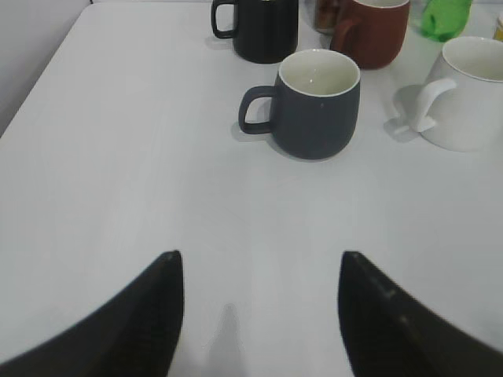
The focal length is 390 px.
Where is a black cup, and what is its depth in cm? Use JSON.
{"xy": [314, 105], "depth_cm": 35.0}
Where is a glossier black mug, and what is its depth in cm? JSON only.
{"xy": [259, 31], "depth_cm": 49.0}
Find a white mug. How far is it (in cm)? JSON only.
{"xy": [468, 94], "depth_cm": 36.4}
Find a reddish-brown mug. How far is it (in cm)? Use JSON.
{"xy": [376, 32], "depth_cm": 46.8}
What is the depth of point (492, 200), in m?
0.36
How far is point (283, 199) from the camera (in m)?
0.36
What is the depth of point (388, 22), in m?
0.46
